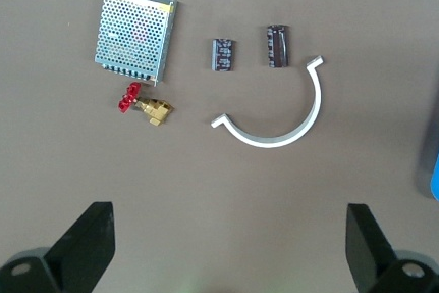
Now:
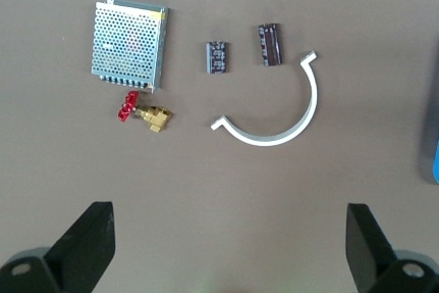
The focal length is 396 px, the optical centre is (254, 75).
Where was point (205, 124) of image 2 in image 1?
[205, 120]
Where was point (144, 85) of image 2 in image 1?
[147, 77]
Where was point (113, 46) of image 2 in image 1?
[119, 35]
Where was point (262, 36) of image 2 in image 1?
[270, 37]
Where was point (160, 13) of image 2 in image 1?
[169, 6]
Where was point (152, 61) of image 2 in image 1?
[157, 54]
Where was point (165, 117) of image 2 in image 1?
[165, 111]
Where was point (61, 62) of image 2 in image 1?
[64, 48]
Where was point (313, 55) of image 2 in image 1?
[319, 60]
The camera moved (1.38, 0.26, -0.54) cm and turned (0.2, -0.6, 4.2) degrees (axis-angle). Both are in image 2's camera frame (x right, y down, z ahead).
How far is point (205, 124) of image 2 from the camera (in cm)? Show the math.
Same point in image 1: (205, 120)
Lens distortion: small
Corrected for the turn = (205, 120) rotated by (-0.2, 0.6, -4.2) degrees = (213, 125)
Disparity in x = 213 − 205 = 8 px, too small to triangulate
Depth ≈ 64.7 cm
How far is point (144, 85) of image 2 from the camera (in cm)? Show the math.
Same point in image 1: (147, 77)
Lens distortion: small
Corrected for the turn = (147, 77) rotated by (-0.2, 0.6, -4.2) degrees = (152, 86)
Disparity in x = 152 − 144 = 8 px, too small to triangulate
Depth ≈ 60.7 cm
